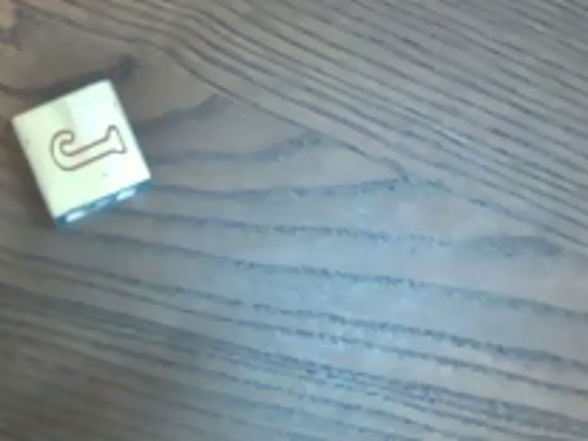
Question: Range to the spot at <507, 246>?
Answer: About 30.4 cm.

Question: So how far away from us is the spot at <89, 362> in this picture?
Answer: About 27.5 cm.

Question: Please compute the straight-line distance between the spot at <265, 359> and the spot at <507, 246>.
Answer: About 8.5 cm.

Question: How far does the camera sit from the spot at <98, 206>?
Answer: About 26.3 cm.

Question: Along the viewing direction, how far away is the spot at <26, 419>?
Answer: About 27.0 cm.

